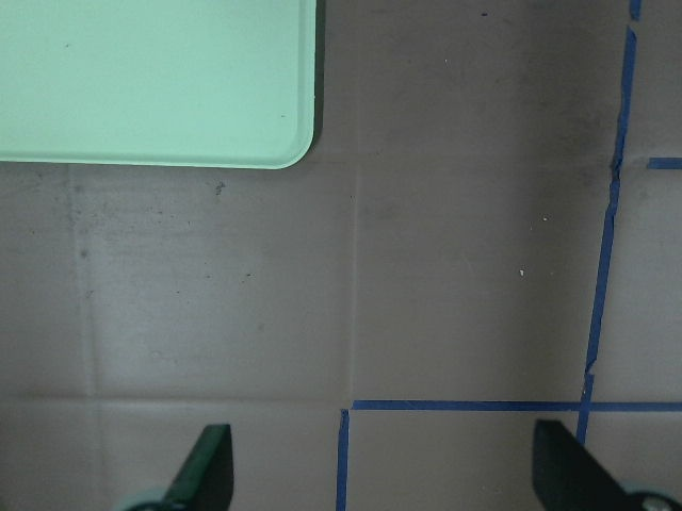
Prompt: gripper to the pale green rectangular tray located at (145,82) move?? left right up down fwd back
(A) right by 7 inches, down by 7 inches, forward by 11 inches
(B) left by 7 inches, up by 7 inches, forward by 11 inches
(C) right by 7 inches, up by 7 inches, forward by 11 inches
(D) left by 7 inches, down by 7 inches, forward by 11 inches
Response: B

